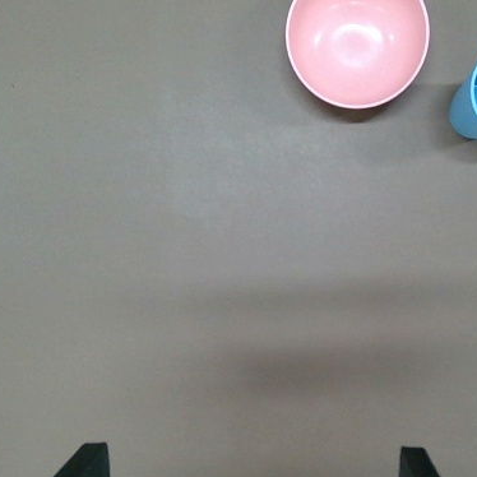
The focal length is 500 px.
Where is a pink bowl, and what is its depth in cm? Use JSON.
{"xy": [357, 27], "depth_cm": 49.8}
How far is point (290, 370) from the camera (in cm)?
56.1
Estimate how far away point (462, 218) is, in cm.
53.6
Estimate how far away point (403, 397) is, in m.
0.564
